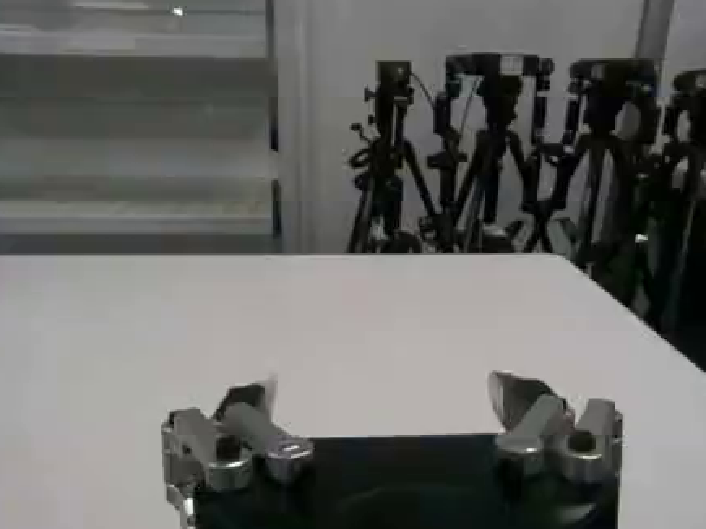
Nearer to camera: pixel 585,49, or the desk at 385,333?
the desk at 385,333
Need the farther of pixel 23,13 and pixel 317,301 from the camera.
pixel 23,13
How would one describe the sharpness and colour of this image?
The image is somewhat soft and grainy, with muted, nearly colourless tones.
Is pixel 154,137 more distant from the camera than 1 m? True or false?
true
How far is pixel 450,98 from me, looking through this camera in meters?
about 1.23 m
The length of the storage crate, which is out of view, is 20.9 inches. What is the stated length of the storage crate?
The stated length of the storage crate is 20.9 inches.
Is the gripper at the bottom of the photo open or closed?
The gripper is open, with its two fingers spread apart.
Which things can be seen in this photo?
The photo shows a pale tabletop, a two-fingered gripper, several black tripods with equipment mounted on them, a light wall and a shelf-like structure.
